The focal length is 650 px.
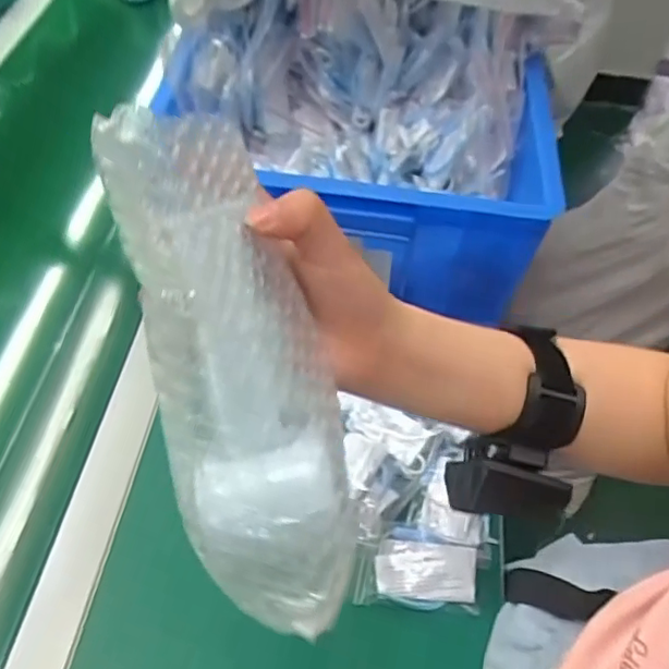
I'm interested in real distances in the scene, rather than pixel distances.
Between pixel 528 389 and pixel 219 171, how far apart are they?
0.193 m

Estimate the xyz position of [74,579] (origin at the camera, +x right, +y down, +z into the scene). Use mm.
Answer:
(-186, 175, 465)

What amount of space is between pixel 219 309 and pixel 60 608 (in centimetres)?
35.1

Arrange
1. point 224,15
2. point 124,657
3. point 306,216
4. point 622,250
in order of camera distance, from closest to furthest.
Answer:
1. point 306,216
2. point 124,657
3. point 224,15
4. point 622,250

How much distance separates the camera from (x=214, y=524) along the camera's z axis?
0.250 m

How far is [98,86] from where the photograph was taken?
1.196m

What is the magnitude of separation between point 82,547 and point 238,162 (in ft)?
1.128

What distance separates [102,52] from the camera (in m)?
1.109

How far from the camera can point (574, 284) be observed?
1.013 metres

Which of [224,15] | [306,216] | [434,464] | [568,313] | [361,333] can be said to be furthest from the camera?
[568,313]

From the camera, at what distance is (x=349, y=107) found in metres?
0.645

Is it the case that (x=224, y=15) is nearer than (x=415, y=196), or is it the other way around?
(x=415, y=196)

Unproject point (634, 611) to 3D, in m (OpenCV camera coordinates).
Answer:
(0.143, 0.132, 0.308)

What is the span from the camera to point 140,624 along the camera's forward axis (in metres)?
0.466

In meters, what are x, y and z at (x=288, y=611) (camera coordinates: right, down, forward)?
(-0.019, 0.111, 0.259)

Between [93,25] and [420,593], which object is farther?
[93,25]

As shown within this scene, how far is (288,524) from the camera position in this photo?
0.821 feet

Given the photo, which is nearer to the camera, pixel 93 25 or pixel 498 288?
pixel 498 288

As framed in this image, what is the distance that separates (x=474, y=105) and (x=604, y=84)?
5.953ft

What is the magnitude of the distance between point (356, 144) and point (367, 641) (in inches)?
17.64

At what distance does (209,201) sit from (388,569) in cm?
34.5

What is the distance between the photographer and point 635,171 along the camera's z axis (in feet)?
2.798

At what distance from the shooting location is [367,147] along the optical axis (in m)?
0.657
